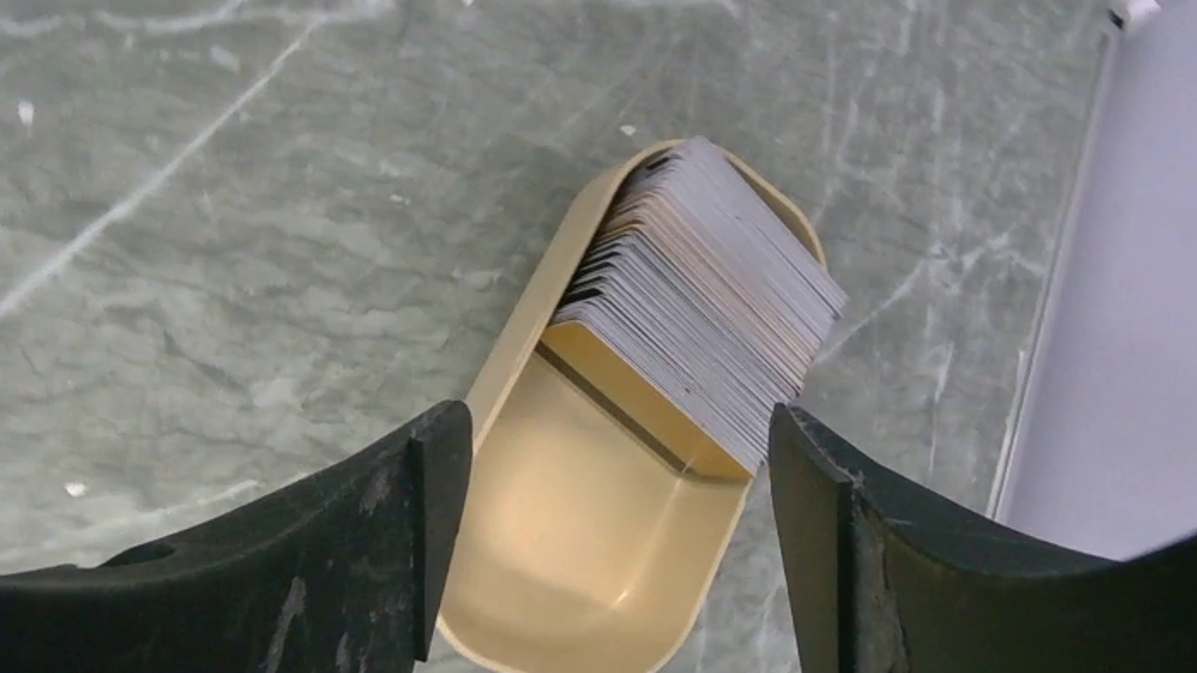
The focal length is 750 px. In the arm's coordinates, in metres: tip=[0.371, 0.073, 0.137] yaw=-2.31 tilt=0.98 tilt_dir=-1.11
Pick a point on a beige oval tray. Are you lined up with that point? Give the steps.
Beige oval tray: pixel (595, 530)
Going straight down, the gripper lands at: (488, 389)
Offset right in the image ≈ 0.051 m
Offset up in the image ≈ -0.058 m
Image right, in the arm's axes = (cos(yaw), sin(yaw)) = (cos(-2.31), sin(-2.31)) = (-0.674, -0.739)
Image up, in the arm's axes = (-sin(yaw), cos(yaw)) = (0.739, -0.674)
Move = offset right × image right + offset up × image up = 0.051 × (-0.674, -0.739) + (-0.058) × (0.739, -0.674) = (-0.077, 0.001) m
Target = tip + move = (0.371, 0.073) + (-0.077, 0.001) = (0.294, 0.074) m
Distance to move = √((-0.077)² + 0.001²) = 0.077 m
Lined up (within 0.02 m)? 0.077 ≥ 0.02, so no
